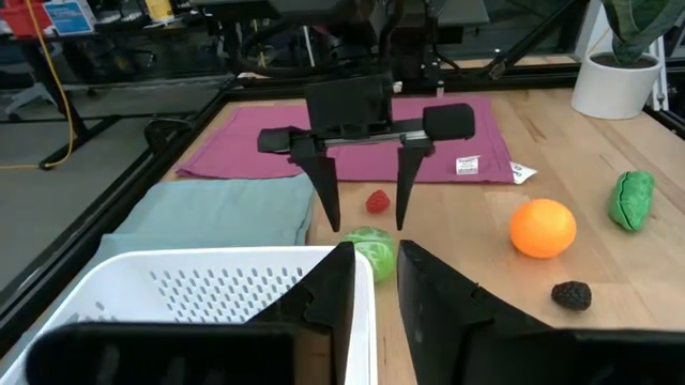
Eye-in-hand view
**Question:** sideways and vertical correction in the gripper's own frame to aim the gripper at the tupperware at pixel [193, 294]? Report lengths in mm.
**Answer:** left: 127, then down: 105

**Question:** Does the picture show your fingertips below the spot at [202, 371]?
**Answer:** No

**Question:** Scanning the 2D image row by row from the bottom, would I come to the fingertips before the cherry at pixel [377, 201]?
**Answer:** Yes

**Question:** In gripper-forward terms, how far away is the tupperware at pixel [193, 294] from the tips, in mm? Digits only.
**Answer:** 125

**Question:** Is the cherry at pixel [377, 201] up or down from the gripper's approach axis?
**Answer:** down

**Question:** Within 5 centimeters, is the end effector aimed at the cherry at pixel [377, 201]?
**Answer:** No

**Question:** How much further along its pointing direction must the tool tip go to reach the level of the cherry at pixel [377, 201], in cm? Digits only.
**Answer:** 26

